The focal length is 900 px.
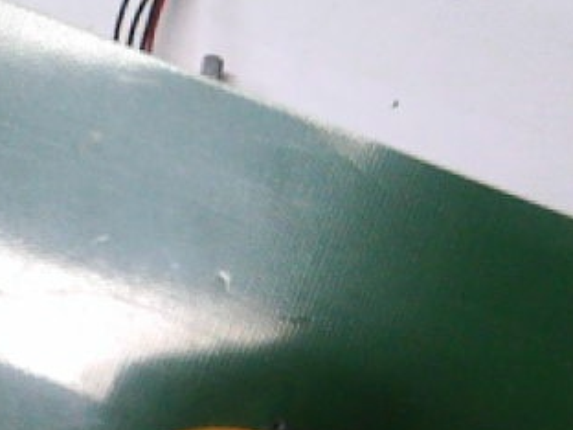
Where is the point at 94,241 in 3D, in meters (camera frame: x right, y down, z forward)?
(-0.037, 0.005, 0.173)

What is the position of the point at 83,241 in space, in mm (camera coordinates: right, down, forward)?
(-40, 5, 173)

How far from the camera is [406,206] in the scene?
0.578 feet

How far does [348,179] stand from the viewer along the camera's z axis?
0.578 feet

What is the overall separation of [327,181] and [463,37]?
4.07 inches

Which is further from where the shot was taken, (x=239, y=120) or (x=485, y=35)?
(x=485, y=35)

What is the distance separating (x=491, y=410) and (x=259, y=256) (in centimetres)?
5.2

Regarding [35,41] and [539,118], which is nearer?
[35,41]

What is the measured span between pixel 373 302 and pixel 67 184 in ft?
0.210

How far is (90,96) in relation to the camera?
178 millimetres

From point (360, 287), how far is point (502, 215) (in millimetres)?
30

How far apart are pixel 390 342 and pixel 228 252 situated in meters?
0.035

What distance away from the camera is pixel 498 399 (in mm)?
170

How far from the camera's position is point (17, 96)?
0.582 feet

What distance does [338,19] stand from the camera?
0.260 metres

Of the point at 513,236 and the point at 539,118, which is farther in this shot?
the point at 539,118

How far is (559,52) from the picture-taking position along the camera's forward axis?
261mm

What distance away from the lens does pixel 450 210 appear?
176 mm

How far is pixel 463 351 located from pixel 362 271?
0.024 meters

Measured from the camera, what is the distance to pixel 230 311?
171 mm

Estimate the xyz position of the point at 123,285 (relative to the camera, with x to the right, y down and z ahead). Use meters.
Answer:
(-0.031, 0.014, 0.171)
